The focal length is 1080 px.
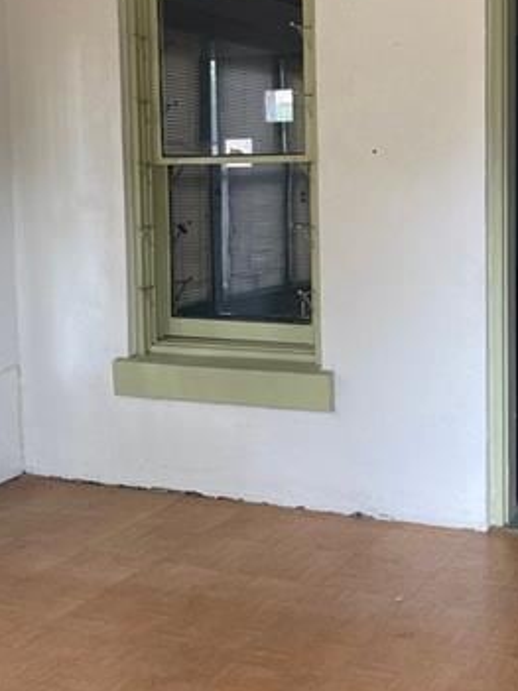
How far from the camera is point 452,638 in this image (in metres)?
3.23

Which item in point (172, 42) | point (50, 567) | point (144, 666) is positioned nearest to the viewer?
point (144, 666)

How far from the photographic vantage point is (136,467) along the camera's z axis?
187 inches

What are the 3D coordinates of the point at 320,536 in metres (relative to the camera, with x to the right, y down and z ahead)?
(0.23, 0.71, 4.10)

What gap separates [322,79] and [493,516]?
5.84ft

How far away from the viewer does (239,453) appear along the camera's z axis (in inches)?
178

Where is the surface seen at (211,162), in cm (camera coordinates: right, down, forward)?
(-20, -78, 453)

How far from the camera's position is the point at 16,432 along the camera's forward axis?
496 centimetres

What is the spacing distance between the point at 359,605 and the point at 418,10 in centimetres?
211

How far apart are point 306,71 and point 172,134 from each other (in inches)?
27.7

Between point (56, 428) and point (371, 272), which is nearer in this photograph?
point (371, 272)

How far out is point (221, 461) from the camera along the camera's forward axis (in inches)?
179

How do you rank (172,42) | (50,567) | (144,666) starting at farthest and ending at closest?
(172,42)
(50,567)
(144,666)

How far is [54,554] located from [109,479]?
83 cm

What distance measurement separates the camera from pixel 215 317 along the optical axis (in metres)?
4.69

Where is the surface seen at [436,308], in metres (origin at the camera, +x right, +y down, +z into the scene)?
(0.66, -0.14, 4.04)

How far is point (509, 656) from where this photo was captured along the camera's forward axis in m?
3.10

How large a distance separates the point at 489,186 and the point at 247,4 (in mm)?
1323

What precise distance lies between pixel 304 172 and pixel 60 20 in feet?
4.17

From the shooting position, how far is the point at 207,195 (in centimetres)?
467

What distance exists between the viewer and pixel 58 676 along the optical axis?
307cm

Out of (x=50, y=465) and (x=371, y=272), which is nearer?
(x=371, y=272)
